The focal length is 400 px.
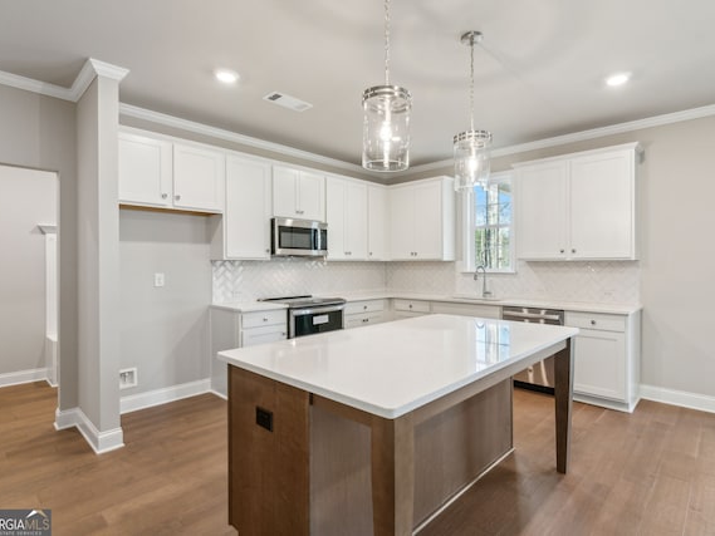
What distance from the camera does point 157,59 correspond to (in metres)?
2.78

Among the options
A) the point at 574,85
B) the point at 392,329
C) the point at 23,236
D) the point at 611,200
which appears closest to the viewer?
the point at 392,329

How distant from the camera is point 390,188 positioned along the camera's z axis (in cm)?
566

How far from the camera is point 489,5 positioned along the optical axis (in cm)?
213

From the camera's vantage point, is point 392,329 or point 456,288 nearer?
point 392,329

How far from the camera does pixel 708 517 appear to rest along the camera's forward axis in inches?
79.9

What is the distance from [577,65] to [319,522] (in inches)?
125

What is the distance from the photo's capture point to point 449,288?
5302 mm

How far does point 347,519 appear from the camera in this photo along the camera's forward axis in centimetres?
171

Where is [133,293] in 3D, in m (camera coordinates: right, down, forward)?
(-2.02, 0.23, 3.72)

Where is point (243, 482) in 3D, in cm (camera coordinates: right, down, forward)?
(-51, 97, 184)

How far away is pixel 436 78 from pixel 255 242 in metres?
2.34

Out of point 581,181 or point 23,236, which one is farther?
point 23,236

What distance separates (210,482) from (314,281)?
9.41 feet

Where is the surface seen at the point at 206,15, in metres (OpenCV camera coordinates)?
(-0.84, -1.42, 2.29)

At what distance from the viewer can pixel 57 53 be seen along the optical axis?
2.71 meters

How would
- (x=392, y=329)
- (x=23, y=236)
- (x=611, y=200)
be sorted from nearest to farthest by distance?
(x=392, y=329)
(x=611, y=200)
(x=23, y=236)

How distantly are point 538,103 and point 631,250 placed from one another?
1.60 m

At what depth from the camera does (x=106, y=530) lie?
2.05 m

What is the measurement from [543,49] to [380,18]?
3.65 ft

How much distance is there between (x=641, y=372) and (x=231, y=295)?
4213 millimetres

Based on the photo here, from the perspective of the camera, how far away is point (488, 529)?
2.01 metres

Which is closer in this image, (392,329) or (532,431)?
(392,329)
